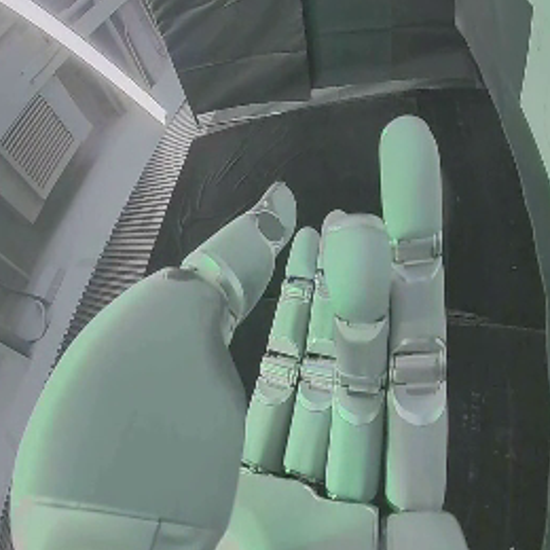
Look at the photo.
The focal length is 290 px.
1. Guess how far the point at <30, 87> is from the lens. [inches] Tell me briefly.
In this image, the depth of the point at <30, 87> is roughly 42.9 inches.
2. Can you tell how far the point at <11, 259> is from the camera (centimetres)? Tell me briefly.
Relative to the camera, the point at <11, 259> sits at a depth of 118.7 centimetres.
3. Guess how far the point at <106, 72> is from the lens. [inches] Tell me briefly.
The point at <106, 72> has a depth from the camera of 48.3 inches.
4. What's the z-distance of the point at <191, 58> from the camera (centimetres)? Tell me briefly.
The estimated depth of the point at <191, 58> from the camera is 113.5 centimetres.
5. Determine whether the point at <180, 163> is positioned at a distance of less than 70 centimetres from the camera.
No
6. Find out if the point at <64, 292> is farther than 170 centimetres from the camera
No
